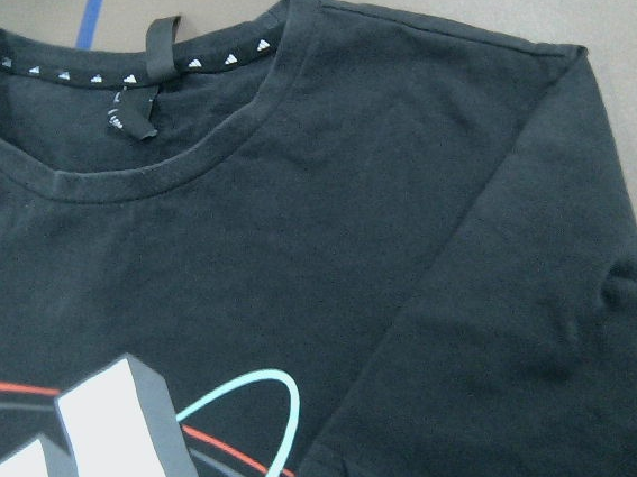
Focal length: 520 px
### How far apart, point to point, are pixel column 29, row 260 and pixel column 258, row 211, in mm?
115 millimetres.

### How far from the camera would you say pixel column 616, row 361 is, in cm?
18.7 centimetres.

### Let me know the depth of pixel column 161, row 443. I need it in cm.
21.6 centimetres.

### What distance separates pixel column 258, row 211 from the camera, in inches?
9.7 inches.

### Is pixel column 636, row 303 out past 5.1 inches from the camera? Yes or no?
Yes.

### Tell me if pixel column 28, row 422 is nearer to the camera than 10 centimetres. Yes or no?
No.

